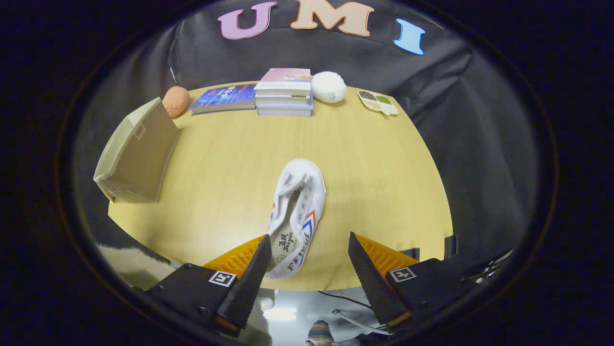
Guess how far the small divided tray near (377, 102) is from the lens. Its depth is about 52.8 cm.
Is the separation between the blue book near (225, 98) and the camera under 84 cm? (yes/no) yes
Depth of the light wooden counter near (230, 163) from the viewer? Approximately 32.9 cm.
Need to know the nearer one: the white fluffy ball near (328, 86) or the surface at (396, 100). Should be the white fluffy ball near (328, 86).
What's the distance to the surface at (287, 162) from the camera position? 34.9 cm or so.
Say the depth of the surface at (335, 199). Estimated at 31.7 cm.
